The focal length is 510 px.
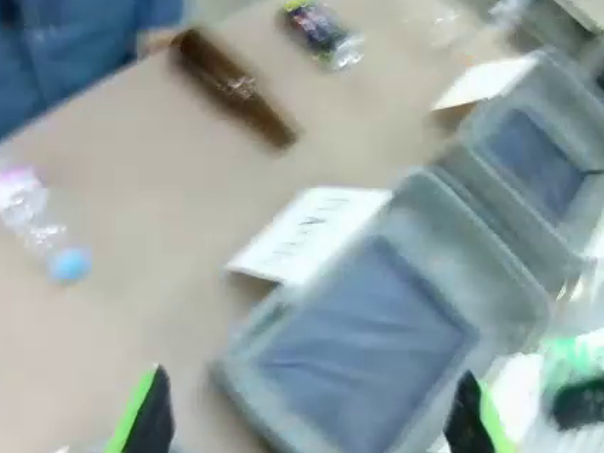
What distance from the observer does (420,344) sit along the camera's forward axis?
51.9 cm

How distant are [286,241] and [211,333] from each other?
0.119m

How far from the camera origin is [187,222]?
0.540 metres

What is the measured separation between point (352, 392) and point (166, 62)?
1.531 ft

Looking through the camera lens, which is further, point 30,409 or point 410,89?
point 410,89

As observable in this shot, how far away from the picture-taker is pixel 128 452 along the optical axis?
3.97 inches

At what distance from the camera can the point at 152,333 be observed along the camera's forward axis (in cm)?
47.4

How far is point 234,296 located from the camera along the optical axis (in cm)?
51.3

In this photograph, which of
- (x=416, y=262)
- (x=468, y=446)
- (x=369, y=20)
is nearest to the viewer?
(x=468, y=446)

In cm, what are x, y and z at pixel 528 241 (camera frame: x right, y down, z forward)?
(26.1, 1.2, 55.0)

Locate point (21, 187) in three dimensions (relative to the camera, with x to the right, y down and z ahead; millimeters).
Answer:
(-306, -49, 504)

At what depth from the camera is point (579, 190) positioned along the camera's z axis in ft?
2.289

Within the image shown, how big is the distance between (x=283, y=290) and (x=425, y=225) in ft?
0.734

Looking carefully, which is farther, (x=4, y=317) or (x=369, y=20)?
(x=369, y=20)

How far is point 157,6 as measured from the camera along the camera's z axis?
0.663 meters

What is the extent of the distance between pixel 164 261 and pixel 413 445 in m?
0.312

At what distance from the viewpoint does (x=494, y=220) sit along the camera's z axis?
1.848 ft

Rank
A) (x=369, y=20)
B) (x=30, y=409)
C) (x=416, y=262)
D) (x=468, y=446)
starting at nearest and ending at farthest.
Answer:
(x=468, y=446)
(x=30, y=409)
(x=416, y=262)
(x=369, y=20)

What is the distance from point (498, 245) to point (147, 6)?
22.00 inches

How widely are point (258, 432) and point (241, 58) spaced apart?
47.4cm

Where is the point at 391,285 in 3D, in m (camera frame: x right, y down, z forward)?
(0.098, 0.063, 0.549)

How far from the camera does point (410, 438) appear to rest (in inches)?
18.07
